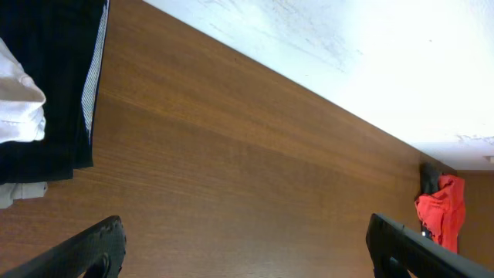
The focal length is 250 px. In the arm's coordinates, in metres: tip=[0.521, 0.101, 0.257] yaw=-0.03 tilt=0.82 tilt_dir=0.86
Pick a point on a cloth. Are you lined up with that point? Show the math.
Cloth: pixel (23, 122)
Spot straight below the gripper: (129, 190)
Error right in the picture ≈ -0.098 m
Error up in the picture ≈ 0.063 m
Picture right, in the arm's axes = (cos(yaw), sin(yaw)) = (cos(-0.03), sin(-0.03)) = (1.000, -0.030)
Picture up, in the arm's axes = (-sin(yaw), cos(yaw)) = (0.030, 1.000)
Move = error right × picture right + error up × picture up = -0.098 × (1.000, -0.030) + 0.063 × (0.030, 1.000) = (-0.096, 0.066) m
Goal = tip + move = (0.521, 0.101) + (-0.096, 0.066) = (0.425, 0.167) m
Length of the move = √((-0.096)² + 0.066²) = 0.116 m
Lined up (within 0.02 m)? 0.116 ≥ 0.02, so no
